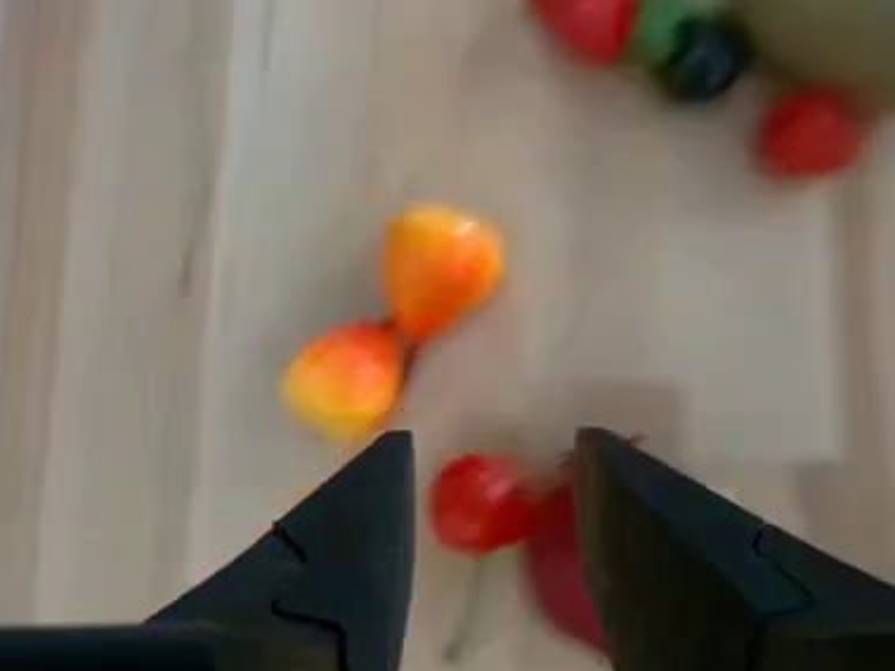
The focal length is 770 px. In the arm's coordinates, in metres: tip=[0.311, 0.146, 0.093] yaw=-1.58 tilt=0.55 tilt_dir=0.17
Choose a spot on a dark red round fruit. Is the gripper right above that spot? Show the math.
Dark red round fruit: pixel (480, 502)
Where the gripper would land: (519, 478)
Offset right in the image ≈ -0.010 m
Offset up in the image ≈ -0.006 m
Image right, in the arm's axes = (cos(yaw), sin(yaw)) = (cos(-1.58), sin(-1.58)) = (-0.009, -1.000)
Image up, in the arm's axes = (-sin(yaw), cos(yaw)) = (1.000, -0.009)
Move = offset right × image right + offset up × image up = -0.010 × (-0.009, -1.000) + (-0.006) × (1.000, -0.009) = (-0.006, 0.010) m
Goal = tip + move = (0.311, 0.146) + (-0.006, 0.010) = (0.305, 0.156) m
Length of the move = √((-0.006)² + 0.010²) = 0.012 m
Lined up (within 0.02 m)? 0.012 < 0.02, so yes
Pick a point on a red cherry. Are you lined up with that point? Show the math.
Red cherry: pixel (811, 133)
Where the gripper would land: (519, 478)
Offset right in the image ≈ 0.079 m
Offset up in the image ≈ 0.090 m
Image right, in the arm's axes = (cos(yaw), sin(yaw)) = (cos(-1.58), sin(-1.58)) = (-0.009, -1.000)
Image up, in the arm's axes = (-sin(yaw), cos(yaw)) = (1.000, -0.009)
Move = offset right × image right + offset up × image up = 0.079 × (-0.009, -1.000) + 0.090 × (1.000, -0.009) = (0.089, -0.080) m
Goal = tip + move = (0.311, 0.146) + (0.089, -0.080) = (0.400, 0.066) m
Length of the move = √(0.089² + (-0.080)²) = 0.120 m
Lined up (within 0.02 m)? 0.120 ≥ 0.02, so no
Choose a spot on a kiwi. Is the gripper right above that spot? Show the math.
Kiwi: pixel (879, 1)
Where the gripper would land: (519, 478)
Offset right in the image ≈ 0.090 m
Offset up in the image ≈ 0.114 m
Image right, in the arm's axes = (cos(yaw), sin(yaw)) = (cos(-1.58), sin(-1.58)) = (-0.009, -1.000)
Image up, in the arm's axes = (-sin(yaw), cos(yaw)) = (1.000, -0.009)
Move = offset right × image right + offset up × image up = 0.090 × (-0.009, -1.000) + 0.114 × (1.000, -0.009) = (0.113, -0.091) m
Goal = tip + move = (0.311, 0.146) + (0.113, -0.091) = (0.424, 0.055) m
Length of the move = √(0.113² + (-0.091)²) = 0.145 m
Lined up (within 0.02 m)? 0.145 ≥ 0.02, so no
